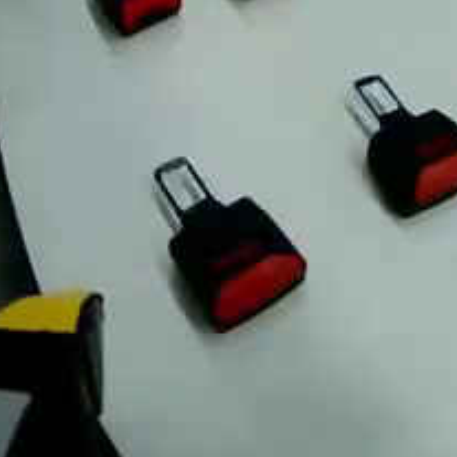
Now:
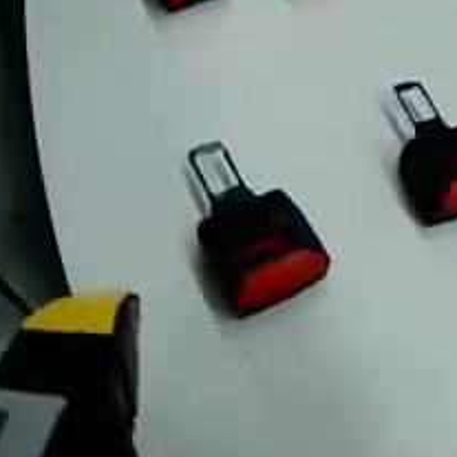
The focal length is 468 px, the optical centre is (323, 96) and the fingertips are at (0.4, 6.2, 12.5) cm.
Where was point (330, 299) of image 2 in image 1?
[310, 301]
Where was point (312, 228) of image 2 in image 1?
[283, 233]
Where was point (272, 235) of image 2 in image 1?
[244, 243]
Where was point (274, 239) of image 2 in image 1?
[247, 247]
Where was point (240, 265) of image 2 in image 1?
[216, 277]
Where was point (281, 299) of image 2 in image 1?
[261, 308]
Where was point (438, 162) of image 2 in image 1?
[406, 152]
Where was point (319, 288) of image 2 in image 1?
[298, 292]
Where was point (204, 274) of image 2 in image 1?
[180, 290]
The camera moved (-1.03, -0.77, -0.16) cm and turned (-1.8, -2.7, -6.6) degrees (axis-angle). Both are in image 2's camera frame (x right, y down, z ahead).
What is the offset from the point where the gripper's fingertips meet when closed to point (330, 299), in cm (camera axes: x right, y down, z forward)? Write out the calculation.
In image 1: (310, 301)
Lens distortion: too large to triangulate
Depth ≈ 20.5 cm
Right of the camera ≈ 0.3 cm
Down from the camera ≈ 9.5 cm
Offset = (right, down, depth) - fingertips = (0.3, 9.5, 20.5) - (0.4, 6.2, 12.5) = (-0.1, 3.3, 8.0) cm
Between the fingers? no
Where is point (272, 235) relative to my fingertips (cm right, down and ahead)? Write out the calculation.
In image 1: (244, 243)
Lens distortion: too large to triangulate
Depth ≈ 19.4 cm
Right of the camera ≈ -2.2 cm
Down from the camera ≈ 6.0 cm
Offset = (right, down, depth) - fingertips = (-2.2, 6.0, 19.4) - (0.4, 6.2, 12.5) = (-2.6, -0.2, 6.9) cm
Between the fingers? no
